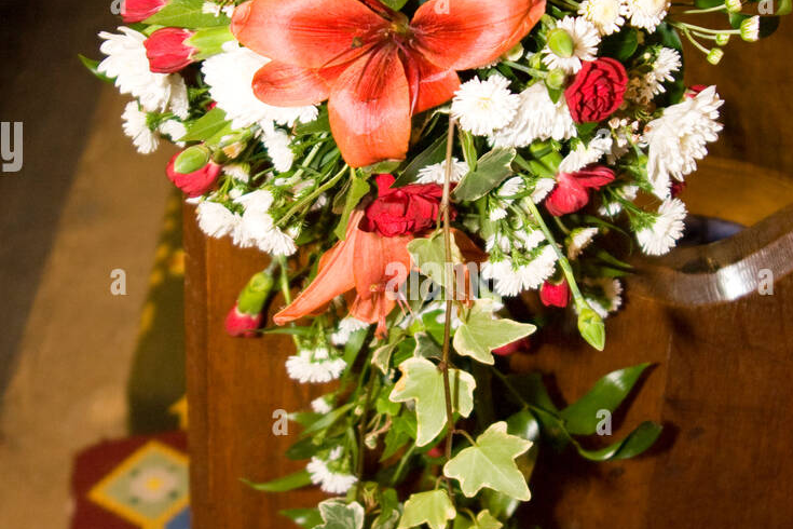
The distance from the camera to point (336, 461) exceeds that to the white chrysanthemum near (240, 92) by 20 cm.
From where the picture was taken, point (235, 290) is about 115 cm away.
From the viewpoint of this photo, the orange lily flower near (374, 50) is 95 cm away.
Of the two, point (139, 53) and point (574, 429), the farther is point (574, 429).
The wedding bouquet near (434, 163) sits 100 cm from the camera.
